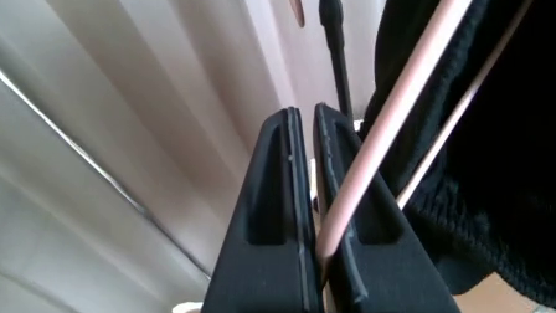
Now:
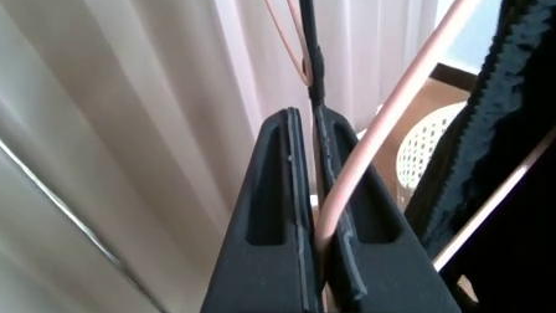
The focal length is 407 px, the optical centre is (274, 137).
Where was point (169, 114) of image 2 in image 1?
[186, 70]
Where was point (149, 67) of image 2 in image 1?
[163, 20]
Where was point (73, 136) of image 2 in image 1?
[90, 89]
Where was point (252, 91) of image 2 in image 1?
[274, 46]
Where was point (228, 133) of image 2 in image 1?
[249, 90]
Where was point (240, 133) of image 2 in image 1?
[261, 90]
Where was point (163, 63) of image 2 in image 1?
[178, 16]
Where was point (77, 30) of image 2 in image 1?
out of view
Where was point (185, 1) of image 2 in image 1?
out of view
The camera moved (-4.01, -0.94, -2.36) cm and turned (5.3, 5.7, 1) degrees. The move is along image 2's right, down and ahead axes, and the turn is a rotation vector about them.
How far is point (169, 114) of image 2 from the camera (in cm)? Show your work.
Match in image 1: (186, 70)
Lens distortion: small
With the camera's turn undone = (186, 70) rotated by (-5.3, -5.7, -1) degrees = (143, 109)
Shift in x = 143 - 169 = -26 px
Pixels from centre = 143 - 274 = -131 px
Depth = (focal length × move right - pixels from centre × move ahead) / shift = (407 × (-4.01) - (-131) × (-2.36)) / (-26) = (-1632.07 - 309.16) / (-26) = -1941.23 / (-26) = 74.7 cm
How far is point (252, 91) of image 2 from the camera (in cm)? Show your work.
Match in image 1: (274, 46)
Lens distortion: small
With the camera's turn undone = (274, 46) rotated by (-5.3, -5.7, -1) degrees = (232, 85)
Shift in x = 232 - 252 = -20 px
Pixels from centre = 232 - 274 = -42 px
Depth = (focal length × move right - pixels from centre × move ahead) / shift = (407 × (-4.01) - (-42) × (-2.36)) / (-20) = (-1632.07 - 99.12) / (-20) = -1731.19 / (-20) = 86.6 cm
